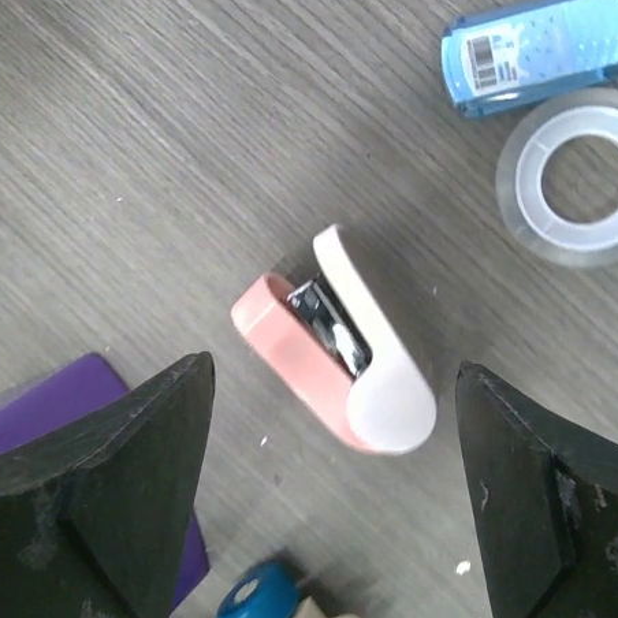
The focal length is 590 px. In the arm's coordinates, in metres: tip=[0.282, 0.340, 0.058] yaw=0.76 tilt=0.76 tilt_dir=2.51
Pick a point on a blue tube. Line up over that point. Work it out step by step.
Blue tube: at (558, 43)
Going straight down, the gripper lands at: (344, 352)
Offset right in the picture ≈ 0.056 m
Offset up in the picture ≈ 0.085 m
Picture right, in the arm's axes = (cos(yaw), sin(yaw)) = (cos(0.76), sin(0.76)) = (0.725, 0.689)
Picture up, in the arm's axes = (-sin(yaw), cos(yaw)) = (-0.689, 0.725)
Move = offset right · picture right + offset up · picture up = 0.056 · (0.725, 0.689) + 0.085 · (-0.689, 0.725) = (-0.018, 0.100) m
Goal = tip + move = (0.282, 0.340) + (-0.018, 0.100) = (0.264, 0.440) m
Distance to move = √((-0.018)² + 0.100²) = 0.102 m
Already lined up (within 0.02 m)? 0.102 ≥ 0.02, so no
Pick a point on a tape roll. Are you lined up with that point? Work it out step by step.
Tape roll: at (606, 114)
Going straight down, the gripper lands at: (344, 352)
Offset right in the picture ≈ 0.071 m
Offset up in the picture ≈ 0.068 m
Picture right, in the arm's axes = (cos(yaw), sin(yaw)) = (cos(0.76), sin(0.76)) = (0.725, 0.689)
Picture up, in the arm's axes = (-sin(yaw), cos(yaw)) = (-0.689, 0.725)
Move = offset right · picture right + offset up · picture up = 0.071 · (0.725, 0.689) + 0.068 · (-0.689, 0.725) = (0.005, 0.098) m
Goal = tip + move = (0.282, 0.340) + (0.005, 0.098) = (0.287, 0.438) m
Distance to move = √(0.005² + 0.098²) = 0.098 m
Lined up (within 0.02 m)? 0.098 ≥ 0.02, so no
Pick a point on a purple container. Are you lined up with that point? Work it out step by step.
Purple container: at (43, 405)
Going straight down, the gripper lands at: (344, 352)
Offset right in the picture ≈ -0.092 m
Offset up in the picture ≈ -0.020 m
Picture right, in the arm's axes = (cos(yaw), sin(yaw)) = (cos(0.76), sin(0.76)) = (0.725, 0.689)
Picture up, in the arm's axes = (-sin(yaw), cos(yaw)) = (-0.689, 0.725)
Move = offset right · picture right + offset up · picture up = -0.092 · (0.725, 0.689) + (-0.020) · (-0.689, 0.725) = (-0.053, -0.078) m
Goal = tip + move = (0.282, 0.340) + (-0.053, -0.078) = (0.229, 0.262) m
Distance to move = √((-0.053)² + (-0.078)²) = 0.094 m
Lined up (within 0.02 m)? 0.094 ≥ 0.02, so no
